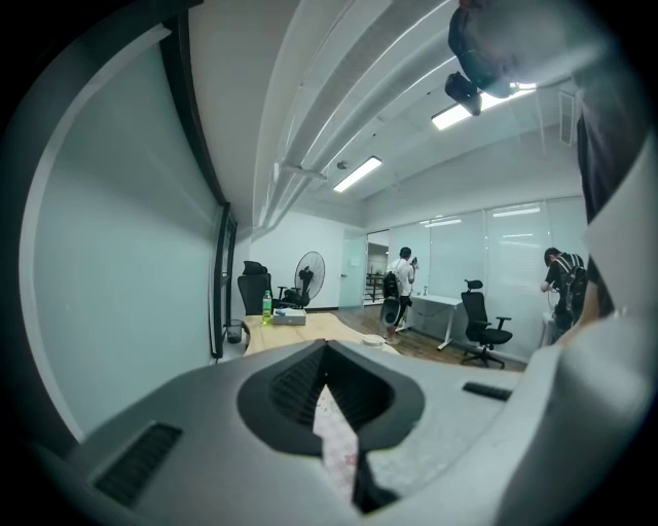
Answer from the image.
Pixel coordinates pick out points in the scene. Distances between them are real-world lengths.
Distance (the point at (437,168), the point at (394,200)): 1.24m
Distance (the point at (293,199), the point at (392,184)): 2.71m
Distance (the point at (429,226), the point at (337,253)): 2.24m
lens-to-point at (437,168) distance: 2.44m
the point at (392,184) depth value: 3.31m
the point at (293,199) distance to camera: 1.78m
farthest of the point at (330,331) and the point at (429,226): The point at (429,226)
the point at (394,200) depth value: 3.48m
